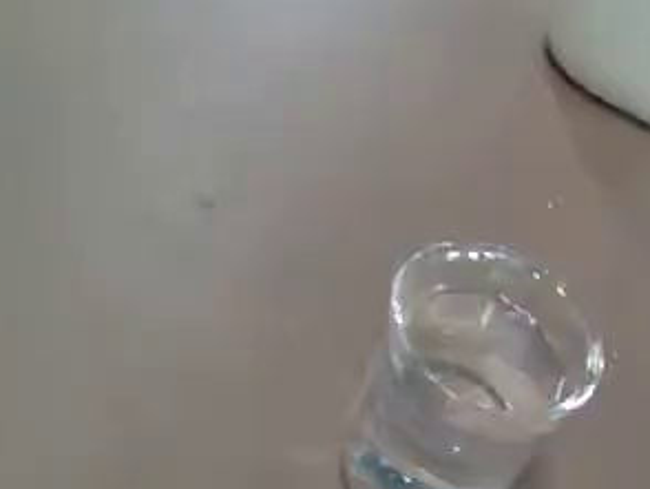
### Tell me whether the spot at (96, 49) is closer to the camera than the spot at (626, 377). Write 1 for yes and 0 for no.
0

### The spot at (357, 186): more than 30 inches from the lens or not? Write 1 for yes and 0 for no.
0

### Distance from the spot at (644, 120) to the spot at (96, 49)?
Roughly 10.7 inches

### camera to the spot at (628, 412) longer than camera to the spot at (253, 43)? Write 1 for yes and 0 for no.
0

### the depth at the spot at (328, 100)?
Roughly 15.3 inches

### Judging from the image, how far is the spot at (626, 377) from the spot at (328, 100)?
Roughly 7.0 inches

